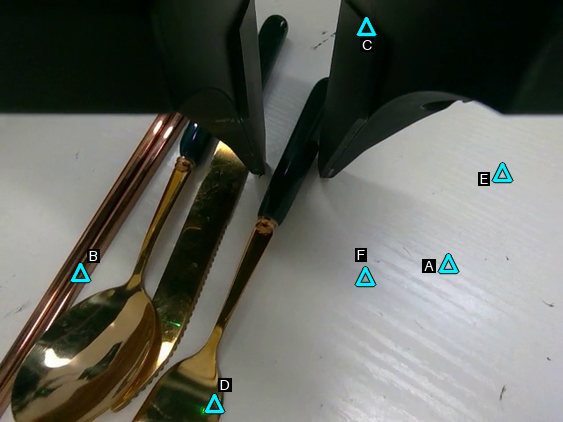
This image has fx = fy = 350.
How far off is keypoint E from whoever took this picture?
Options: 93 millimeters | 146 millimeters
146 millimeters
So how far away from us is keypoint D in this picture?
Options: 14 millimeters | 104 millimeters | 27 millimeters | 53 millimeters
104 millimeters
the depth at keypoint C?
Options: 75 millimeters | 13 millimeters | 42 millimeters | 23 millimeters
75 millimeters
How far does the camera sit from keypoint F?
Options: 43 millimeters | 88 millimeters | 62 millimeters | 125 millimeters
125 millimeters
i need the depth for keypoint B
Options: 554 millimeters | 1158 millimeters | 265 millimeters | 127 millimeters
127 millimeters
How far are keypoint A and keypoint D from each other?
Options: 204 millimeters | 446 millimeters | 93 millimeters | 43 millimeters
93 millimeters
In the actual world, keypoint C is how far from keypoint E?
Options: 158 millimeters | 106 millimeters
106 millimeters
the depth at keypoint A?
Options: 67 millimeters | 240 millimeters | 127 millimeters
127 millimeters
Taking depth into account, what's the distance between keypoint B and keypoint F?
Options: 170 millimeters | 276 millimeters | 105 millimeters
105 millimeters
